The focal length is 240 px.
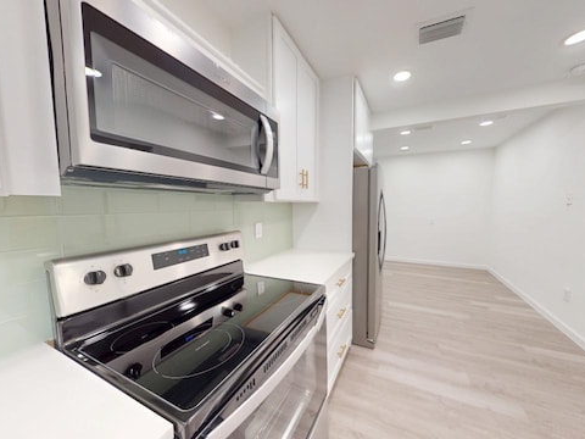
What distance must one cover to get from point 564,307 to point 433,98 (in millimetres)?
2552

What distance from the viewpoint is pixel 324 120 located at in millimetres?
2090

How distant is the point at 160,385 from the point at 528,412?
6.97 feet

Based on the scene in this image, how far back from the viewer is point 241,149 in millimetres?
1053

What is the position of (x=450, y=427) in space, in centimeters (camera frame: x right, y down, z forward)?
(96, 124, 132)

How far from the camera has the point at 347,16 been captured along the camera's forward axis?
54.3 inches

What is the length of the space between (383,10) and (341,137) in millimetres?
868

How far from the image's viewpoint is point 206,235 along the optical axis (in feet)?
4.23

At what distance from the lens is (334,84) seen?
205 centimetres

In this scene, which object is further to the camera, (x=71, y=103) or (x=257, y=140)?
(x=257, y=140)

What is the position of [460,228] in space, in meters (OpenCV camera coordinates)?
(3.42, 0.18, 4.43)

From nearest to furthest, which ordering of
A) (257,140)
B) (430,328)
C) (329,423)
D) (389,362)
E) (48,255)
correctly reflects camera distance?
(48,255)
(257,140)
(329,423)
(389,362)
(430,328)

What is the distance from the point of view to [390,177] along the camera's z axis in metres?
4.98

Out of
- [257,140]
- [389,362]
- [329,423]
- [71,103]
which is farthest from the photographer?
[389,362]

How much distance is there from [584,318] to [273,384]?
3.02 metres

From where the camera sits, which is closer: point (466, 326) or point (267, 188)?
point (267, 188)

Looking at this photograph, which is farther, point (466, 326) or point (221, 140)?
point (466, 326)

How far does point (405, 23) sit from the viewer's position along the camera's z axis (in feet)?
4.59

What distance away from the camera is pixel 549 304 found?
7.82 ft

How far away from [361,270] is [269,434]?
149cm

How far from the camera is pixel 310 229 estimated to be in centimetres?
220

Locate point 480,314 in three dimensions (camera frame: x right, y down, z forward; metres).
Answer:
(2.28, 1.13, 2.60)

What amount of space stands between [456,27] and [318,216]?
5.25 ft
